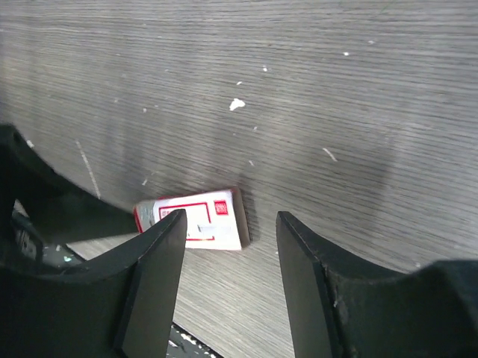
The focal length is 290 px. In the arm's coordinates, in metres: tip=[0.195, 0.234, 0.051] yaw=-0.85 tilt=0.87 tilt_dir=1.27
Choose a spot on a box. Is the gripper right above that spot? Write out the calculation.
Box: pixel (216, 212)
Spot straight below the gripper: (266, 201)
Gap right in the picture ~ -0.031 m
Gap up in the picture ~ -0.009 m
Picture right, in the arm's axes = (cos(yaw), sin(yaw)) = (cos(-0.85), sin(-0.85)) = (0.660, -0.751)
Picture up, in the arm's axes = (-sin(yaw), cos(yaw)) = (0.751, 0.660)
Move = gap right * picture right + gap up * picture up = -0.031 * (0.660, -0.751) + (-0.009) * (0.751, 0.660) = (-0.027, 0.017) m
New position = tip + move = (0.195, 0.234) + (-0.027, 0.017) = (0.168, 0.251) m
Distance to move = sqrt((-0.027)**2 + 0.017**2) = 0.032 m
Lined up (within 0.02 m)? 0.032 >= 0.02, so no
